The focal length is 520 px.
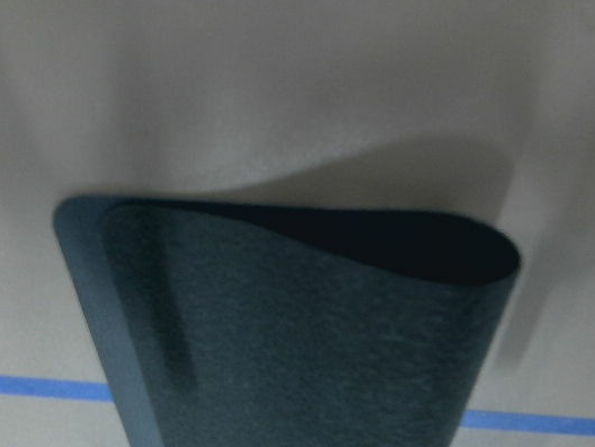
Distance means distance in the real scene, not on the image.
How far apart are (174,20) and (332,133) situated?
0.036 m

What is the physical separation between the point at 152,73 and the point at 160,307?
0.209 feet

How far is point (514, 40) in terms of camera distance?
93mm

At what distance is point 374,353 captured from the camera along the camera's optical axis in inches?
4.87

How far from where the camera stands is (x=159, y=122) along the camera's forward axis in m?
0.106

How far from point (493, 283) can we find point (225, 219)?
0.198 feet

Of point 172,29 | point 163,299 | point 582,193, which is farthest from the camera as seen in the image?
point 163,299

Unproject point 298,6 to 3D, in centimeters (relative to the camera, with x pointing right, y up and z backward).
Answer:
(0.0, 3.7, -9.1)

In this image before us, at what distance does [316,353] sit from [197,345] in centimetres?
3.5

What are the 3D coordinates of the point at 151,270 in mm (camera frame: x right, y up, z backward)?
(-36, -12, -130)

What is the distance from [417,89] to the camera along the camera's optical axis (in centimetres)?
10.0

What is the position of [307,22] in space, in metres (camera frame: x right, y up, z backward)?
(0.002, 0.035, -0.092)

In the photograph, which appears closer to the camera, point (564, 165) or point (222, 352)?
point (564, 165)

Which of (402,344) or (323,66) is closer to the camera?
(323,66)

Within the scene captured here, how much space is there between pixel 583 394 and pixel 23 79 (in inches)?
7.19

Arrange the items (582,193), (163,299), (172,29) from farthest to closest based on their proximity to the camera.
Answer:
(163,299), (582,193), (172,29)

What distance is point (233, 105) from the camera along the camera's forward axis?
10.3 centimetres

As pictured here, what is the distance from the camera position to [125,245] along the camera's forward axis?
0.414 feet

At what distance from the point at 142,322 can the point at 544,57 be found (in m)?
0.115

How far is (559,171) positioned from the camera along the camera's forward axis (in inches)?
4.37

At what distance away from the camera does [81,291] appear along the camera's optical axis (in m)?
0.140

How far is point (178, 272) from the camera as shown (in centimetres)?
12.9
